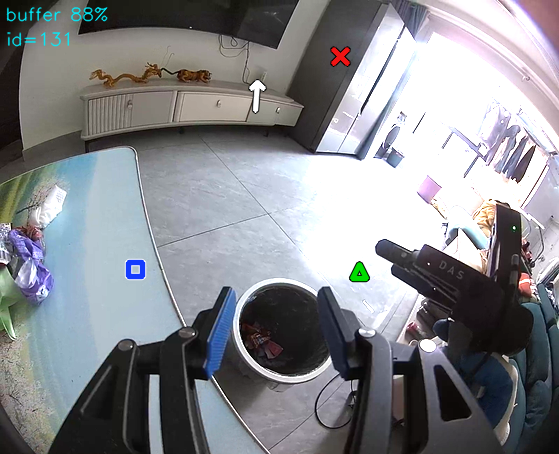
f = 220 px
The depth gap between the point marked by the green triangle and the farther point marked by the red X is 28 cm.
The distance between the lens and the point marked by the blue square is 20 cm.
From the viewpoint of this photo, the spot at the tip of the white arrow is 160 cm away.
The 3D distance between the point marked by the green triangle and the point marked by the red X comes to 179 cm.
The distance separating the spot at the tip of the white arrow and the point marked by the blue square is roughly 201 cm.
